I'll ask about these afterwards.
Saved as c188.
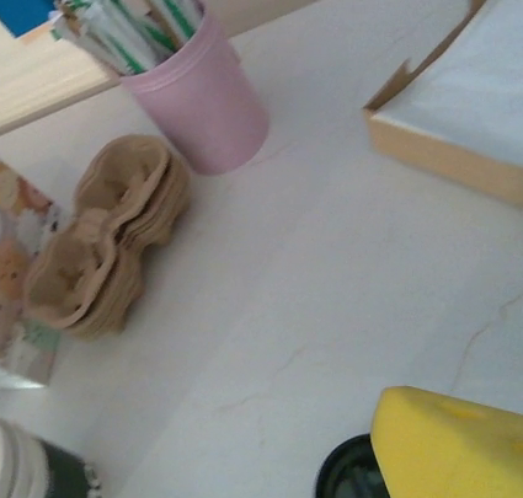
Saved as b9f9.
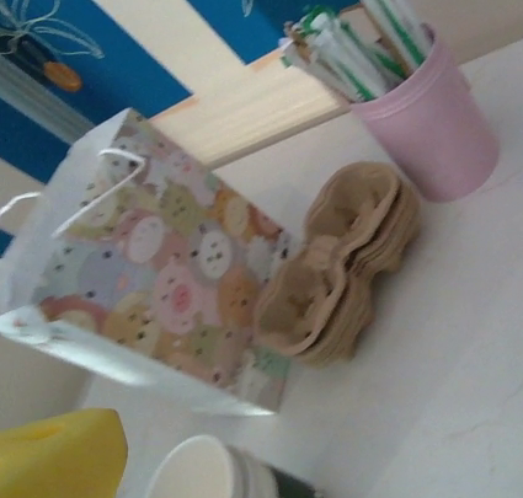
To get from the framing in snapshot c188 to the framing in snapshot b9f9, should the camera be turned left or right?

Left

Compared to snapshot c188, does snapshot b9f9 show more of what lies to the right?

No

